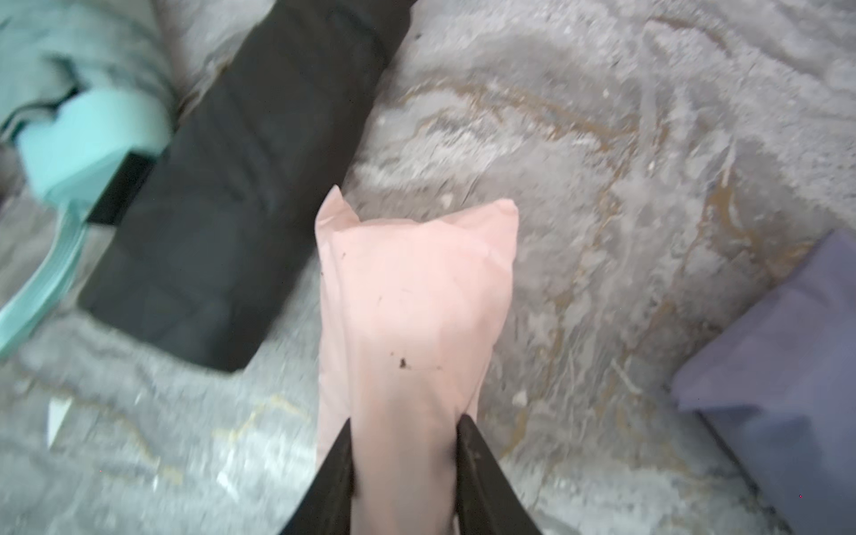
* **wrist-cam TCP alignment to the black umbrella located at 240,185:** left 6.0 cm / up 6.4 cm
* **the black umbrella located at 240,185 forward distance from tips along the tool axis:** 4.1 cm
